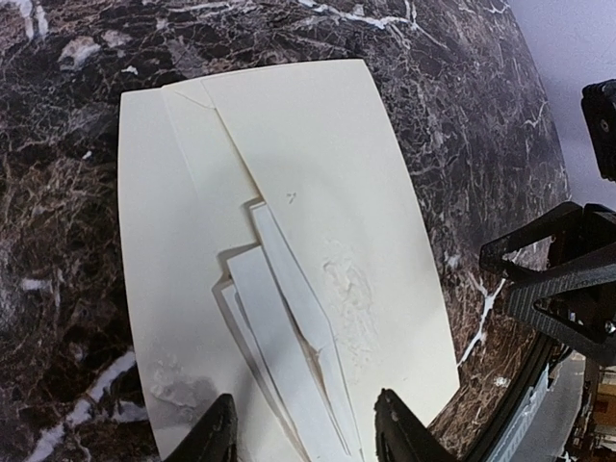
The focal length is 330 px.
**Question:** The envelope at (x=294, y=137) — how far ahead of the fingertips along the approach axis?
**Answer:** That'd be 7.7 cm.

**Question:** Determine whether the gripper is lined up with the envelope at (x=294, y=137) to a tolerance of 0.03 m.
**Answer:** no

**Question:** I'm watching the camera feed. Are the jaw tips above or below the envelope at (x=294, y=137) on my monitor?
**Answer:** The jaw tips appear below the envelope at (x=294, y=137) in the photo.

